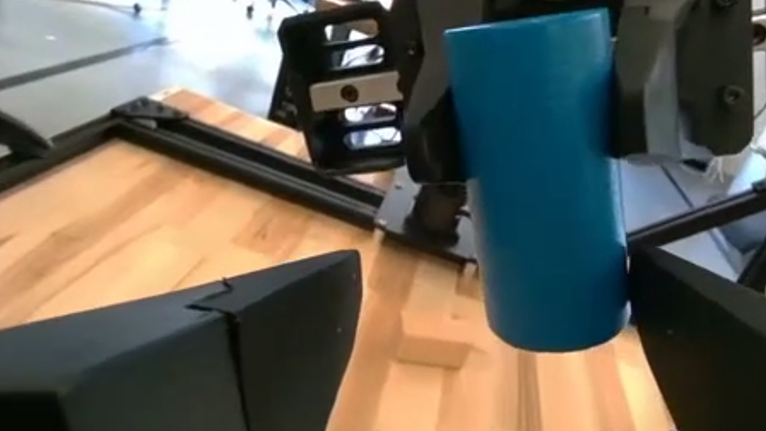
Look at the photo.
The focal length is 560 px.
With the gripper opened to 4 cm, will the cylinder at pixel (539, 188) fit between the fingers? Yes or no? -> Yes.
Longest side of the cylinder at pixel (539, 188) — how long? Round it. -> 6 cm.
